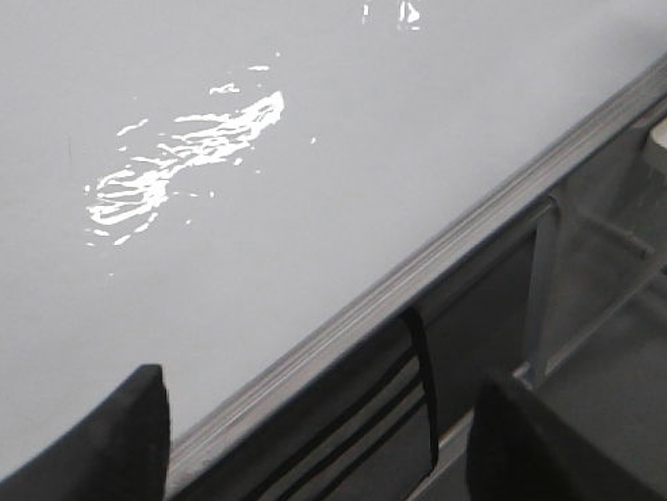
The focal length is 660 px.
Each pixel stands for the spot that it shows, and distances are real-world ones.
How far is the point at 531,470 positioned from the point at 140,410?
0.053m

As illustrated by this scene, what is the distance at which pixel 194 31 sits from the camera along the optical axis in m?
0.278

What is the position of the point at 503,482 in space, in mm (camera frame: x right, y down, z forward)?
(24, 33, 98)

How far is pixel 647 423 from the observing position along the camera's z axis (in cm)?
112.2

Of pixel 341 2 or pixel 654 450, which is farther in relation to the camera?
pixel 654 450

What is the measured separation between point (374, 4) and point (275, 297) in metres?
0.144

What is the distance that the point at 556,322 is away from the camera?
0.658 meters

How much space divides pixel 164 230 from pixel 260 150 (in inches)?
2.17

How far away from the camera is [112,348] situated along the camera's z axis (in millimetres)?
281

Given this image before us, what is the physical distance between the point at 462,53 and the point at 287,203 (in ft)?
0.390

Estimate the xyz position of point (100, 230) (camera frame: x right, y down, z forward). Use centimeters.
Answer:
(-9.5, -0.8, 27.3)

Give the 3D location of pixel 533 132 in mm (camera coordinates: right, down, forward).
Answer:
(107, -64, 359)

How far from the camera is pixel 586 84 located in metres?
0.369

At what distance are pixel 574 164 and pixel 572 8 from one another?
0.273 ft

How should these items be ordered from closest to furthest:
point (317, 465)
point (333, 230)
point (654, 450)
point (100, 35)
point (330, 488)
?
1. point (100, 35)
2. point (333, 230)
3. point (317, 465)
4. point (330, 488)
5. point (654, 450)

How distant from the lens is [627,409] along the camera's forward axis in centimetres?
114.0

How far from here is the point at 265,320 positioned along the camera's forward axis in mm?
307

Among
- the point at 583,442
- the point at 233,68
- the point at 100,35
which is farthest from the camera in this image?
the point at 233,68

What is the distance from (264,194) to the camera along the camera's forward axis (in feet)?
0.984

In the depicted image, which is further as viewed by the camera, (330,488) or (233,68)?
(330,488)

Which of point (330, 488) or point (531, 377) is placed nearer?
point (330, 488)

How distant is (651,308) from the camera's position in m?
1.241

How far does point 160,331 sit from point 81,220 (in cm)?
5.7
